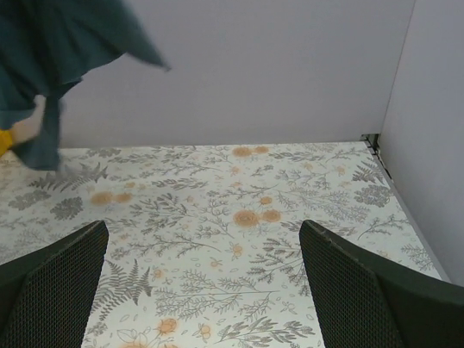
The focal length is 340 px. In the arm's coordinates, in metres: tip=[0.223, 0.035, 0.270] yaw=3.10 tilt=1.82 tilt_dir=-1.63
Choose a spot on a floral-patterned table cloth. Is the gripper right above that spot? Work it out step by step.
Floral-patterned table cloth: pixel (203, 301)
Spot straight below the gripper: below the picture
Offset right in the picture ≈ -0.023 m
Offset up in the picture ≈ 0.147 m
Picture right, in the arm's axes = (cos(yaw), sin(yaw)) = (cos(3.10), sin(3.10)) = (-0.999, 0.042)
Picture up, in the arm's axes = (-sin(yaw), cos(yaw)) = (-0.042, -0.999)
Move = offset right * picture right + offset up * picture up = -0.023 * (-0.999, 0.042) + 0.147 * (-0.042, -0.999) = (0.017, -0.148) m
Target = tip + move = (0.223, 0.035) + (0.017, -0.148) = (0.240, -0.113) m
Length of the move = sqrt(0.017^2 + (-0.148)^2) = 0.149 m
Lined up (within 0.02 m)? 0.149 >= 0.02, so no
